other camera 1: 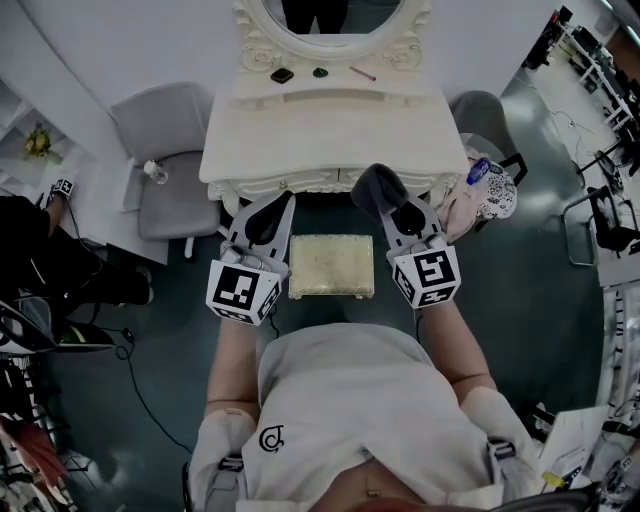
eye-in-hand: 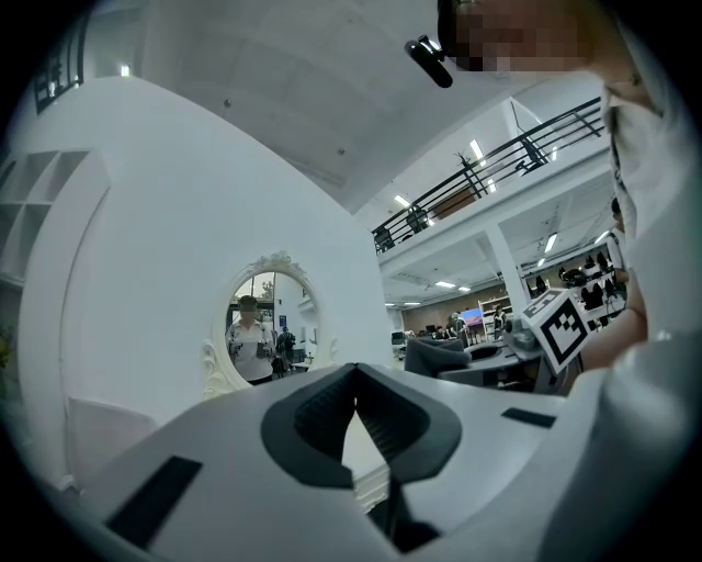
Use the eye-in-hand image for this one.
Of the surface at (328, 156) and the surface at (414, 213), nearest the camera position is the surface at (414, 213).
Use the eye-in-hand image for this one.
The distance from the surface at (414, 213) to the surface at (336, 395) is 3.62 m.
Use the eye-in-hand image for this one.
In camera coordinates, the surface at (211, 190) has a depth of 0.70 m.
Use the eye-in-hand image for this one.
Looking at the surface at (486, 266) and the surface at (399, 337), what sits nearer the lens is the surface at (486, 266).
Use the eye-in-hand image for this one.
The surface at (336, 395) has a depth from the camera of 0.09 m.
